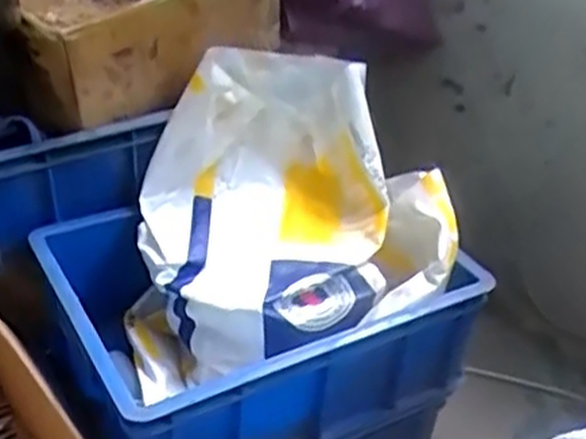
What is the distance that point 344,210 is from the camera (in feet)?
3.050

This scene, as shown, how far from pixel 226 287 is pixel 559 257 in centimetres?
65.1

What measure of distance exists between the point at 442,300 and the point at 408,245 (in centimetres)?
8.6

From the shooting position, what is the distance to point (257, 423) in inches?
30.18

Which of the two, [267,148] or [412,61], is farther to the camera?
[412,61]

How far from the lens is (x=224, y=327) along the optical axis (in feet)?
2.735

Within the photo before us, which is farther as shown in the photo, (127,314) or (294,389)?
(127,314)

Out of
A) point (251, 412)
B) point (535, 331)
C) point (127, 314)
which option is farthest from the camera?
point (535, 331)

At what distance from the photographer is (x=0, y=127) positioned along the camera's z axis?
33.67 inches

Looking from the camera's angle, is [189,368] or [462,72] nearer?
[189,368]

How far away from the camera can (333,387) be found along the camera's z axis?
0.800 meters

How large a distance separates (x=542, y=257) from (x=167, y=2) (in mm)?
750

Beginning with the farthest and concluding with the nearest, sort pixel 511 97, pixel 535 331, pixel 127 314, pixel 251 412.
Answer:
pixel 535 331, pixel 511 97, pixel 127 314, pixel 251 412

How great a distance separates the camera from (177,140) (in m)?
0.872

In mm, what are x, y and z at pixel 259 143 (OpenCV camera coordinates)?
(-40, -90, 991)

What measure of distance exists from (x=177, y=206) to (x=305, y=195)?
0.486ft

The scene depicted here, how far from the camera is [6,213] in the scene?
85.5 centimetres

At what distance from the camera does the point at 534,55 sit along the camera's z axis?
3.804 feet

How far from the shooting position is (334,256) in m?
0.901

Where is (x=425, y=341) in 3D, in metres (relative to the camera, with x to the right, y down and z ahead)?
(0.131, 0.121, 0.839)

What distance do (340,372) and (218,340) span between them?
0.426 feet

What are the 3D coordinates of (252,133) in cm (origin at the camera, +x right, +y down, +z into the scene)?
(-4.7, -10.0, 97.3)
